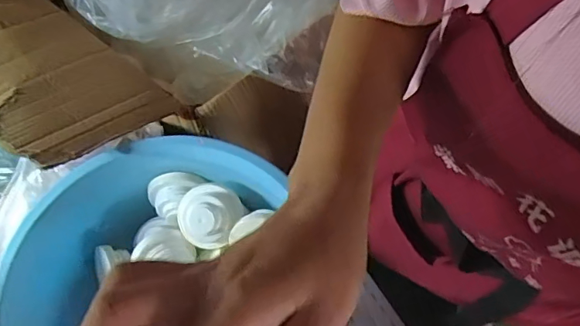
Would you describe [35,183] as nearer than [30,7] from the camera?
Yes

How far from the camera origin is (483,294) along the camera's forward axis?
19.21 inches

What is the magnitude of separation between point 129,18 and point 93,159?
0.816ft

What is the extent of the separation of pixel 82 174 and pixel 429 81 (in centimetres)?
41.8

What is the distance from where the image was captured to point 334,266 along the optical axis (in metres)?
0.223

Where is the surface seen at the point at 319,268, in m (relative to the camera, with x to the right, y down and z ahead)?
(0.013, 0.047, 0.218)

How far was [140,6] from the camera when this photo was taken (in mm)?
706

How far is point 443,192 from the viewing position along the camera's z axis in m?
0.406

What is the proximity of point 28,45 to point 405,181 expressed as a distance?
53.2 centimetres

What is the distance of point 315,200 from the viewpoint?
249 mm

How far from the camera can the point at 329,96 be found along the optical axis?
31.3 cm

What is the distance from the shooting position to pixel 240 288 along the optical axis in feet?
0.660

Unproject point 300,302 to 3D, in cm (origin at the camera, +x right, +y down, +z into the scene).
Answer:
(0.4, 6.0, 21.0)

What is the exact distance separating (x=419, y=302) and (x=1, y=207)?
0.605 metres

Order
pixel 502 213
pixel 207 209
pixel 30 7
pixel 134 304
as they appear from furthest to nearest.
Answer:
1. pixel 30 7
2. pixel 207 209
3. pixel 502 213
4. pixel 134 304

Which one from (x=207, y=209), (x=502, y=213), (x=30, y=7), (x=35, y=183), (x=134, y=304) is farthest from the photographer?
(x=30, y=7)

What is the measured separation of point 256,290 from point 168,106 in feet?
1.641

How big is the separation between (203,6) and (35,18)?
9.70 inches

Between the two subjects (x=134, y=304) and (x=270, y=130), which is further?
(x=270, y=130)

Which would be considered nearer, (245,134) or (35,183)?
(35,183)

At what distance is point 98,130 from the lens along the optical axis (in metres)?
0.589

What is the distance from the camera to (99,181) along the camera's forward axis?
1.947 ft

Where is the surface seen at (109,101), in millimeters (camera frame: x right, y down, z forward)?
(-232, -79, 625)
